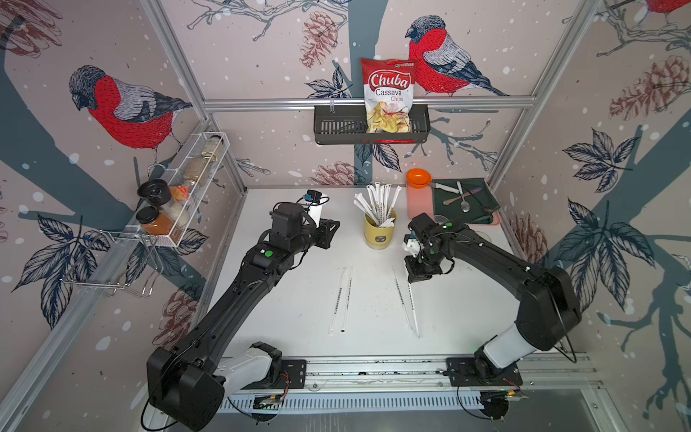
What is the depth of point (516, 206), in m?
1.113
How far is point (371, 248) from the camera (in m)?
1.020
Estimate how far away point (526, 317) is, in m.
0.462
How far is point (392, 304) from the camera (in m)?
0.878
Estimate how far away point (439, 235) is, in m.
0.613
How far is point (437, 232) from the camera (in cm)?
62.3
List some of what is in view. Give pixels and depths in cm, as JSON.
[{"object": "wooden spoon", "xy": [446, 203], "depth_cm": 115.9}, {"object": "orange bowl", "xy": [416, 178], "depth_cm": 120.4}, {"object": "white handle knife", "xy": [437, 185], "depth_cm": 121.8}, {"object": "green mat", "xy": [475, 202], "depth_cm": 115.4}, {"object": "yellow straw cup", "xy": [377, 238], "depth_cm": 94.0}, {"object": "metal spoon", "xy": [465, 206], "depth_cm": 114.6}]
